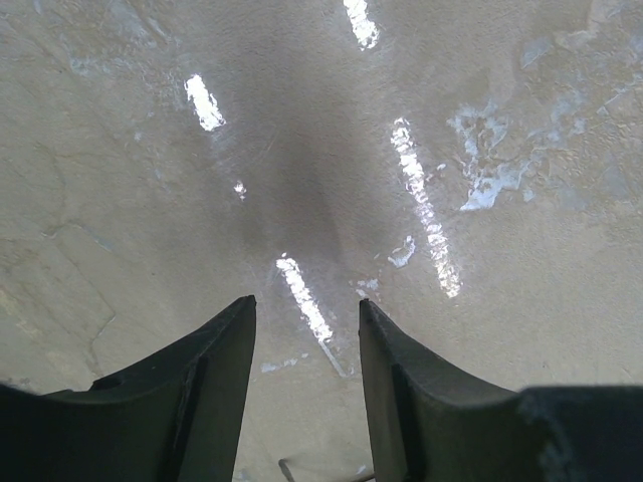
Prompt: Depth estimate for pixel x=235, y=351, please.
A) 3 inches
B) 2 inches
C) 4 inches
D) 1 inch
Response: C

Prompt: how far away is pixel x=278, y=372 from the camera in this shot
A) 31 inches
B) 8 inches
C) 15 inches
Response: B

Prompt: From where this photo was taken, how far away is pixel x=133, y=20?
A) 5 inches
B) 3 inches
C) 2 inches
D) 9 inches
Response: A

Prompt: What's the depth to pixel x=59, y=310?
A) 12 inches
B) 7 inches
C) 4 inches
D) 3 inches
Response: B

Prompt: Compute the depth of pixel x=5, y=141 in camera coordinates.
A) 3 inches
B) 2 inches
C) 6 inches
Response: C

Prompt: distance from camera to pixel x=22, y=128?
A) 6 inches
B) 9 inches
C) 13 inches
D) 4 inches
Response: A

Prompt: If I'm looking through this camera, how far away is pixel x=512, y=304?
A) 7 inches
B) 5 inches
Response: A

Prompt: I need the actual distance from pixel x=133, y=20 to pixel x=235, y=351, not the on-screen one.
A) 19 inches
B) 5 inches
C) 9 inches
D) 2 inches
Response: B

